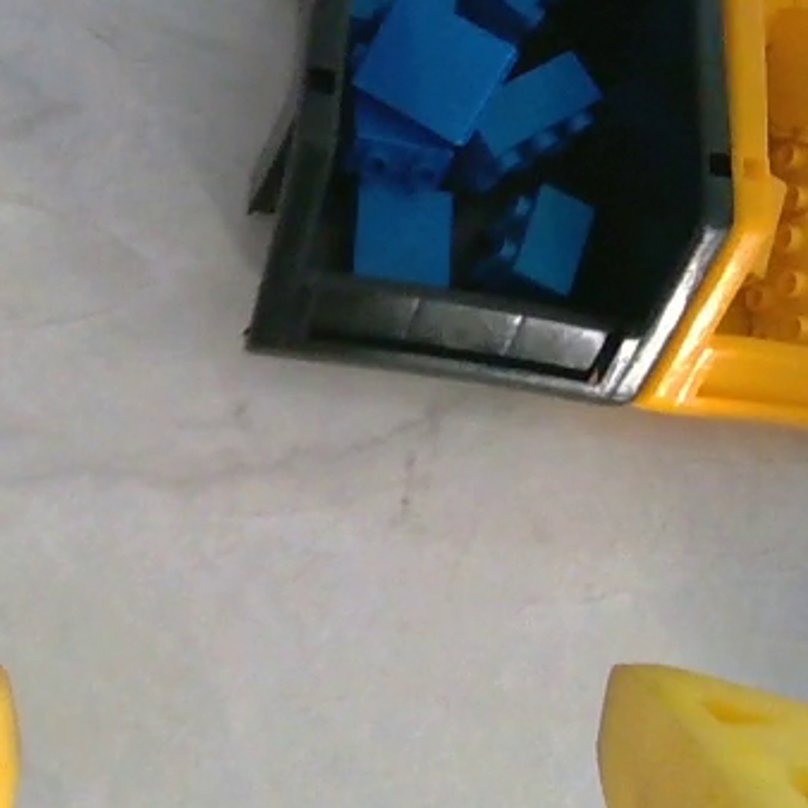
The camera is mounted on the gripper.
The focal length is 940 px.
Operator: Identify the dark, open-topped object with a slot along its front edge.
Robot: It is a black plastic bin.
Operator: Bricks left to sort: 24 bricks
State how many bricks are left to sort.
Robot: There are 24 bricks left to sort.
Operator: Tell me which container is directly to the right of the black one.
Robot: A yellow bin is directly to the right of the black one.
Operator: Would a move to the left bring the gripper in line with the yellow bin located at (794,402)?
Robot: nope
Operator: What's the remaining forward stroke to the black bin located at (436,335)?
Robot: 17.7 centimeters
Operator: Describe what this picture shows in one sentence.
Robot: A black bin of blue toy bricks sits beside a yellow bin of orange-yellow bricks on a pale marbled surface, with yellow gripper fingers at the lower edge.
